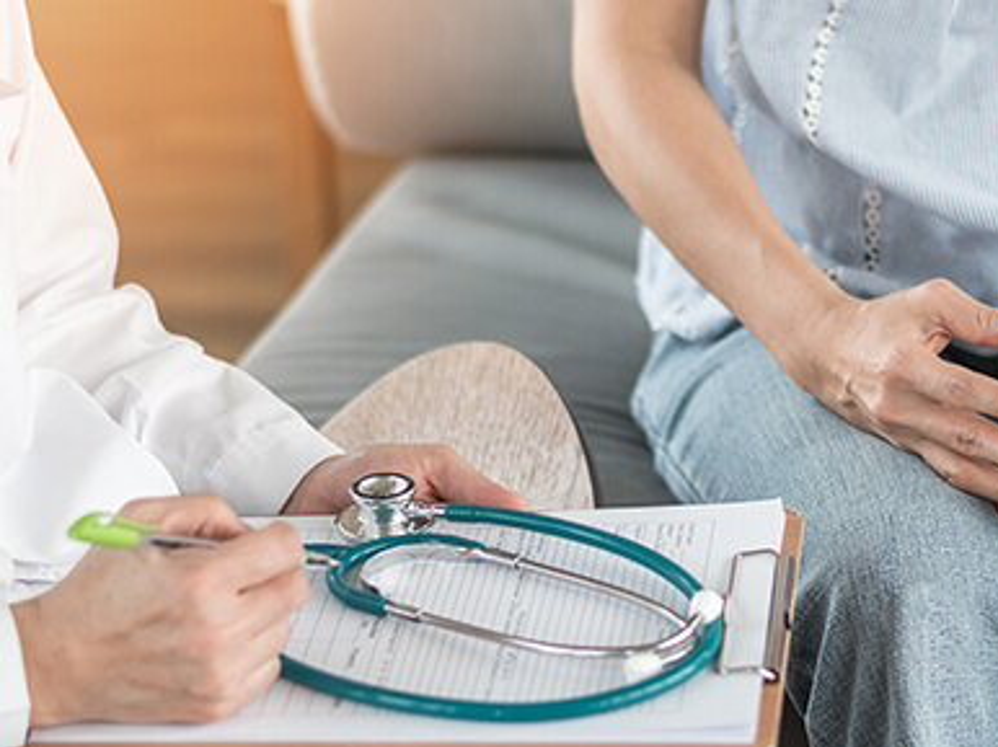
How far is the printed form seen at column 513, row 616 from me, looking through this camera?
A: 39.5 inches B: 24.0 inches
A: 39.5 inches
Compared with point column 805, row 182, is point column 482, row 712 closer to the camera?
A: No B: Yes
B: Yes
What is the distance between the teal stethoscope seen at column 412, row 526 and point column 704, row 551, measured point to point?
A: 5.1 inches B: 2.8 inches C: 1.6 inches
A: 5.1 inches
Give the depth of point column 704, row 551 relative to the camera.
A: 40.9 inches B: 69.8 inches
A: 40.9 inches
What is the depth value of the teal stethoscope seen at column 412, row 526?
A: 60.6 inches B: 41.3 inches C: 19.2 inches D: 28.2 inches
B: 41.3 inches
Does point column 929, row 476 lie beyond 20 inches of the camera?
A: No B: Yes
B: Yes
